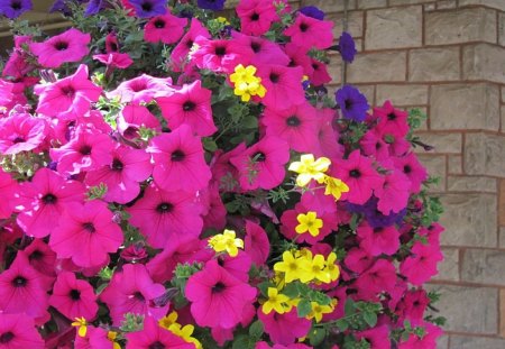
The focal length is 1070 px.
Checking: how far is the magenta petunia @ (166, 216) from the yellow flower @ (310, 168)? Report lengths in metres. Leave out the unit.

0.154

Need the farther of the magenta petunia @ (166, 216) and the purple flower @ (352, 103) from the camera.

purple flower

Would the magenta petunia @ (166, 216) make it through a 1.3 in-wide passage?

No

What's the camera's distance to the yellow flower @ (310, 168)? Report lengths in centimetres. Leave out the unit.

107.0

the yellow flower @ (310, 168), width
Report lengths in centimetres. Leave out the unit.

4.1

